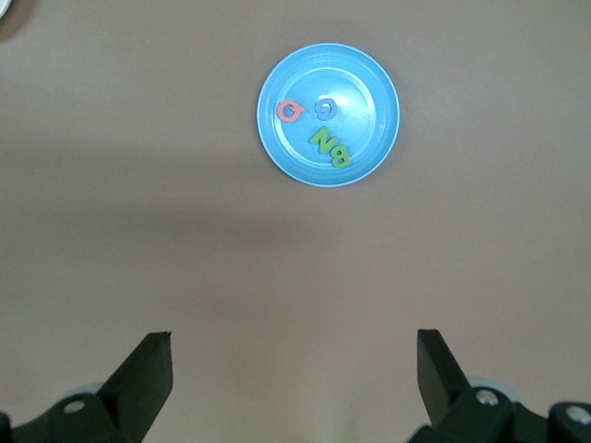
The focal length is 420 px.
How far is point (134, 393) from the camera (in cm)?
11.9
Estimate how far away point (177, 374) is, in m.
0.67
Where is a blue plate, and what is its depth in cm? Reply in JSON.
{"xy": [343, 71], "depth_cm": 58.6}
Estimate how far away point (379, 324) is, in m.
0.65
